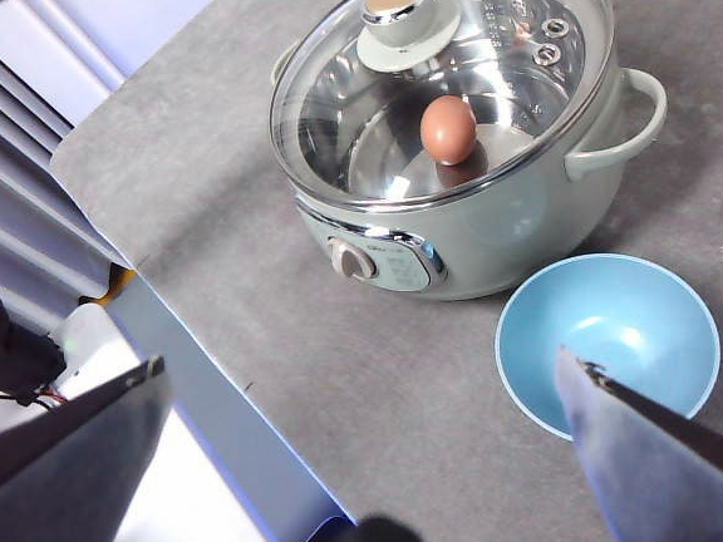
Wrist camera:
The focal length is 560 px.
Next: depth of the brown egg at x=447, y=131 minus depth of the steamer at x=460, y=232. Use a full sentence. From the viewpoint, the brown egg at x=447, y=131 is farther than the steamer at x=460, y=232 by approximately 7.0cm.
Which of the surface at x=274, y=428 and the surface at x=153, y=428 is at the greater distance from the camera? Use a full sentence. Between the surface at x=274, y=428 and the surface at x=153, y=428, the greater distance from the camera belongs to the surface at x=274, y=428.
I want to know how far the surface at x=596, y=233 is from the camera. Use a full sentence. By my estimate, the surface at x=596, y=233 is 42.7cm from the camera.
